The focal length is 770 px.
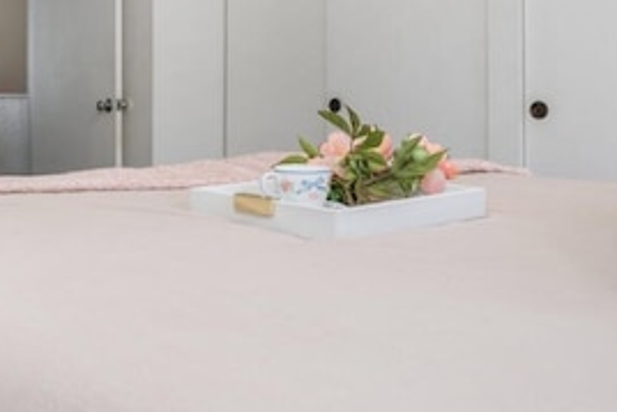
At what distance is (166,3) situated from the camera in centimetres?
347

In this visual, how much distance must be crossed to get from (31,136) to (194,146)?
0.93 m

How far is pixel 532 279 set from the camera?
857 millimetres

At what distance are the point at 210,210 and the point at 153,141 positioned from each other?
2.32 m

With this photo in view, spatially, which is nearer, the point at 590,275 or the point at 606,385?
the point at 606,385

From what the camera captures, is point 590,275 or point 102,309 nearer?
point 102,309

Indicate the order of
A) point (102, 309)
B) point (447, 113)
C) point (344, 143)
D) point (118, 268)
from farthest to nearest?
1. point (447, 113)
2. point (344, 143)
3. point (118, 268)
4. point (102, 309)

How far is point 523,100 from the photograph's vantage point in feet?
9.35

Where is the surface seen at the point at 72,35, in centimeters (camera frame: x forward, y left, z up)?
(354, 115, 83)

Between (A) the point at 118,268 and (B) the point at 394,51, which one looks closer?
(A) the point at 118,268

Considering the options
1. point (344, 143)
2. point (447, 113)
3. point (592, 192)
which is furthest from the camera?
point (447, 113)

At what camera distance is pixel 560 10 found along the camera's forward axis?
108 inches

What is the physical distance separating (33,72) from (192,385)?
3642 millimetres

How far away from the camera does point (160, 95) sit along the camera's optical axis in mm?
3494

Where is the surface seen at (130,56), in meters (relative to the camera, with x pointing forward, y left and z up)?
(3.56, 0.86, 0.72)

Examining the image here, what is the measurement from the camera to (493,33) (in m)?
2.86

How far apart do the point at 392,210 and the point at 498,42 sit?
188 cm

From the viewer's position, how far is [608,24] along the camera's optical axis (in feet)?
8.70

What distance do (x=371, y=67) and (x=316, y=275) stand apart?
96.9 inches

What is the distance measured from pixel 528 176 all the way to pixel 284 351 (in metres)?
1.44

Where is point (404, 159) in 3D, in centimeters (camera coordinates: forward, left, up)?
(124, -14, 8)

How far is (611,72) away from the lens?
2.67 m

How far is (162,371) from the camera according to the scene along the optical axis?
1.88ft
